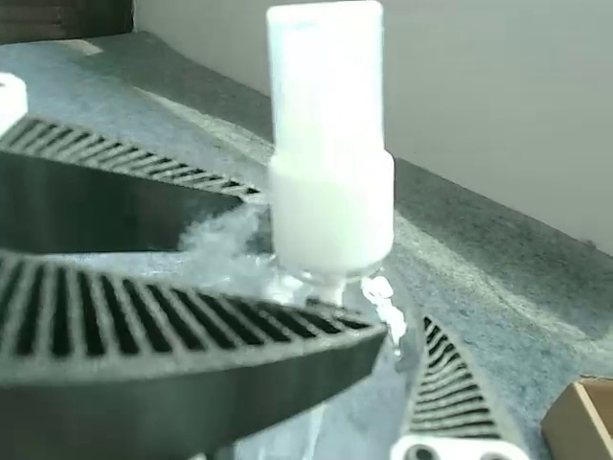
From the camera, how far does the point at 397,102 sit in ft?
1.551

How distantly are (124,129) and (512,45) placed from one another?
1.229 feet

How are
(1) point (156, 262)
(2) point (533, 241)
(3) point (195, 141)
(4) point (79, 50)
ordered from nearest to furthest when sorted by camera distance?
(1) point (156, 262)
(2) point (533, 241)
(3) point (195, 141)
(4) point (79, 50)

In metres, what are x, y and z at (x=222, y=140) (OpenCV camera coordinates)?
(-0.099, -0.094, 0.451)

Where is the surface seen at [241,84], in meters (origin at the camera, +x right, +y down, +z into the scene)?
(-0.103, -0.199, 0.590)

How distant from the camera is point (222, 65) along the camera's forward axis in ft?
1.981

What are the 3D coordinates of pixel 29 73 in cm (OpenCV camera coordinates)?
(-33.1, -18.1, 49.6)

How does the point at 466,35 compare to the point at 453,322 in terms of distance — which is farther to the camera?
the point at 466,35

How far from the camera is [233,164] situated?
0.416 meters

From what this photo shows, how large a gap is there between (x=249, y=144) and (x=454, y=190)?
0.221 metres

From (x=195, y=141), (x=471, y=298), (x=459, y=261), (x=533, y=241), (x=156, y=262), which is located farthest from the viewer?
(x=195, y=141)

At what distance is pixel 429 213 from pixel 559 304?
132 millimetres

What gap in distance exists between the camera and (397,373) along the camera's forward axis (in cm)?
11.5

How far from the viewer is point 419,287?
1.055ft

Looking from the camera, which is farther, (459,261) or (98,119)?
(98,119)

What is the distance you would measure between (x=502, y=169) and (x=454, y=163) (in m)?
0.049

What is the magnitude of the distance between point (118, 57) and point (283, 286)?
23.38 inches

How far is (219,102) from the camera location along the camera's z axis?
53.0cm

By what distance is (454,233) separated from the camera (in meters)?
0.390

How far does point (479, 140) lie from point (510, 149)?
0.032 m

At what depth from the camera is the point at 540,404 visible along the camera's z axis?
0.257 metres

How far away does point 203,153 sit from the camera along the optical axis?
42.3 centimetres
